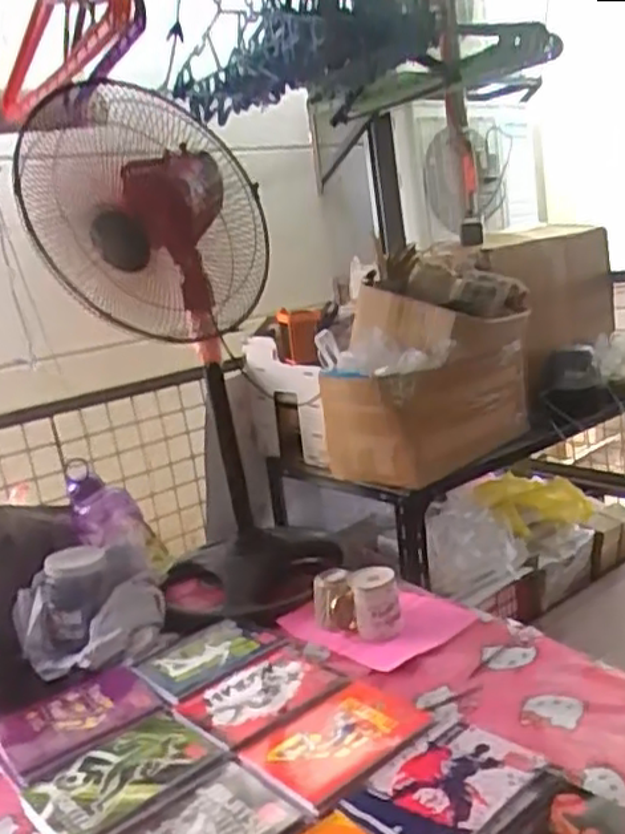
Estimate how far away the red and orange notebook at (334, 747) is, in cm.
98.9
